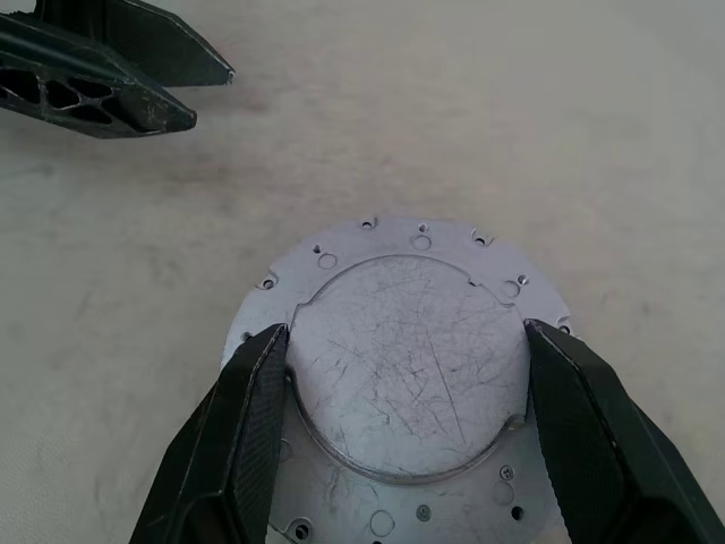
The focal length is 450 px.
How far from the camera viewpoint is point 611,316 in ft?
0.460

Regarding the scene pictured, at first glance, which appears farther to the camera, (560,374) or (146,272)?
(146,272)

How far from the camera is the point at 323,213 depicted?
0.165 meters

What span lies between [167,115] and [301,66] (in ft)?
0.341

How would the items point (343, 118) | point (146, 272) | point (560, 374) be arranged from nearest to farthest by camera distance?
point (560, 374), point (146, 272), point (343, 118)

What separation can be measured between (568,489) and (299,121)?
165 millimetres

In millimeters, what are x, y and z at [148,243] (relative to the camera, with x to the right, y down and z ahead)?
(-74, -10, 158)

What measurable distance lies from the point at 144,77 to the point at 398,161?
95mm

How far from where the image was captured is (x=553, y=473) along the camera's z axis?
0.084 m

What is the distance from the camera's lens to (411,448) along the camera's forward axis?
0.293 feet

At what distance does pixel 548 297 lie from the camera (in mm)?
112

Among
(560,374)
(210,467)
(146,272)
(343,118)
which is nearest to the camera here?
(210,467)

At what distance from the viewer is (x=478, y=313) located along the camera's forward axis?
10.6 cm

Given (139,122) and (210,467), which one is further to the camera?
(139,122)

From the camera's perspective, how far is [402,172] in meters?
0.176

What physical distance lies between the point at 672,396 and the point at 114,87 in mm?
177

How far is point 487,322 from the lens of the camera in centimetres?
10.5

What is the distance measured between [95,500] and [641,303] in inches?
6.70

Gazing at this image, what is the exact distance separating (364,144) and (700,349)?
137mm

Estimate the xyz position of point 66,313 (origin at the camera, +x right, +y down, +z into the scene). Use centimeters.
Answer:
(-9.3, 1.4, 14.2)

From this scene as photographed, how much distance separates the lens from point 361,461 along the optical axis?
0.293ft

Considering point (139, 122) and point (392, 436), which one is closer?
point (392, 436)

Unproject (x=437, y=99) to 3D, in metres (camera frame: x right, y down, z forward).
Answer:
(0.037, -0.077, 0.200)
